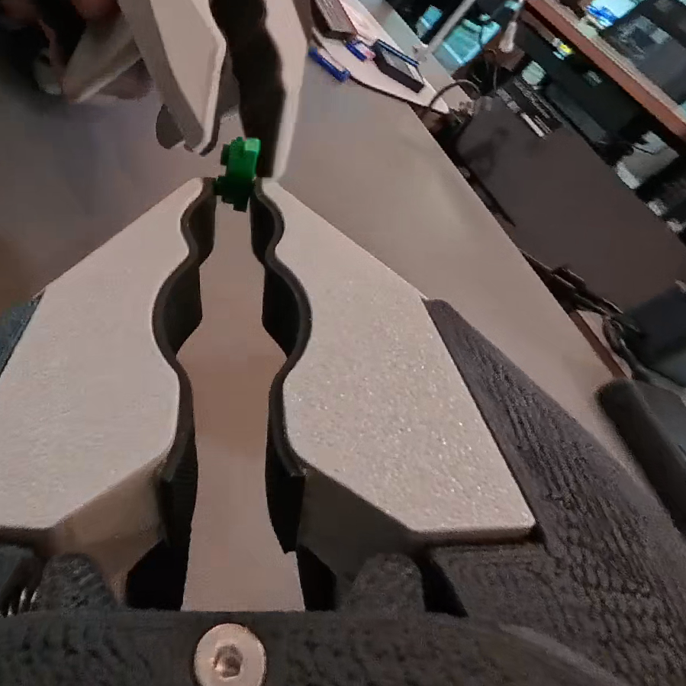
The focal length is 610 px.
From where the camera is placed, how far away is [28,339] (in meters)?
0.08

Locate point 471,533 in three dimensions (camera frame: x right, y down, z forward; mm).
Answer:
(12, 19, 72)

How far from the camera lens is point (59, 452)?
0.07 meters

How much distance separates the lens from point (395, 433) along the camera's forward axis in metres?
0.08

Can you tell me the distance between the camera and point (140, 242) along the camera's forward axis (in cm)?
10.3

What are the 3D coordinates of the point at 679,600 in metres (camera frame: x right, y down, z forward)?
(0.030, 0.023, 0.069)

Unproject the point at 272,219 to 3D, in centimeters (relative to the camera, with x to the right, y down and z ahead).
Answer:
(-1.4, -2.4, 11.4)

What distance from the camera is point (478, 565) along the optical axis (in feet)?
0.23

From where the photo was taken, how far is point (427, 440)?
79mm

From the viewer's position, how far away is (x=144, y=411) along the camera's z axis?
3.02 inches

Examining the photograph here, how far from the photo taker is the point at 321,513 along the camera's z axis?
75 mm

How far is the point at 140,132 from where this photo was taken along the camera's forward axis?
26.0 centimetres
